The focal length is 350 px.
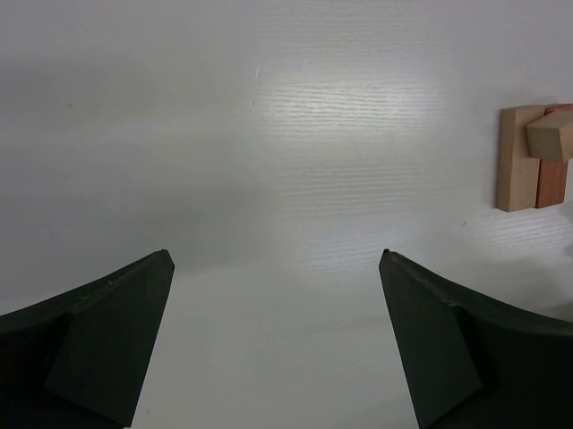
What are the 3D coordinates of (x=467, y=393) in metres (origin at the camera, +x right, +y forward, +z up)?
(0.040, 0.078, -0.040)

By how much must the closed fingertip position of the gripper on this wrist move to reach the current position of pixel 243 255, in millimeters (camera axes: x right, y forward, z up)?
(-31, 131, -14)

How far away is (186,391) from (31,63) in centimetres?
27.4

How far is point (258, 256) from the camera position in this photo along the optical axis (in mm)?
284

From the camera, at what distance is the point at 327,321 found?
317 mm

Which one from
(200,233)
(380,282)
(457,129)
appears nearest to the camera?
(200,233)

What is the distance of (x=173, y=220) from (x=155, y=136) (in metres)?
0.062

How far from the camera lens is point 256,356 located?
12.23 inches

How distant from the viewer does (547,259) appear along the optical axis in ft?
1.169

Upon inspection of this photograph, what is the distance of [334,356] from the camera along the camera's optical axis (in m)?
0.330

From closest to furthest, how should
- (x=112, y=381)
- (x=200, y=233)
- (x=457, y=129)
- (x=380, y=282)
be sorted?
1. (x=112, y=381)
2. (x=200, y=233)
3. (x=457, y=129)
4. (x=380, y=282)

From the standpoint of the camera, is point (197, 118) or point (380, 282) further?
point (380, 282)

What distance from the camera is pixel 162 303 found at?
14.1 cm

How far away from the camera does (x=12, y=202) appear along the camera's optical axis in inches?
9.16

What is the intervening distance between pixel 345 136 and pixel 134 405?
0.722 feet

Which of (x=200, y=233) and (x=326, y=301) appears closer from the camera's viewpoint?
(x=200, y=233)

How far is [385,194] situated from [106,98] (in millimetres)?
218

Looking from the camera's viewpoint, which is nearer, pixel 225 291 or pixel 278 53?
pixel 278 53

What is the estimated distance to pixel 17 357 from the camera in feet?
0.219

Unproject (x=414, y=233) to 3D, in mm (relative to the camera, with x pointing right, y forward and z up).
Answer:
(111, 311, -17)

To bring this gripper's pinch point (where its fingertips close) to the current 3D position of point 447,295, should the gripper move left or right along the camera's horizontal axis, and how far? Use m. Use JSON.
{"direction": "right", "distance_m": 0.049}

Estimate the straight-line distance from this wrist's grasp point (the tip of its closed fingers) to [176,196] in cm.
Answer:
13.5

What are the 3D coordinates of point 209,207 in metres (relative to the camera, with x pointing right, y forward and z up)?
(-0.060, 0.264, 0.005)

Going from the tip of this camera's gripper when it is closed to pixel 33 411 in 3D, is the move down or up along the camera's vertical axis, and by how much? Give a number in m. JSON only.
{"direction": "down", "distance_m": 0.022}

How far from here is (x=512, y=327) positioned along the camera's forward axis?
6.5 centimetres

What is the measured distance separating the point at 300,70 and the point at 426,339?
0.206 meters

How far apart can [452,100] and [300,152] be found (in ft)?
0.436
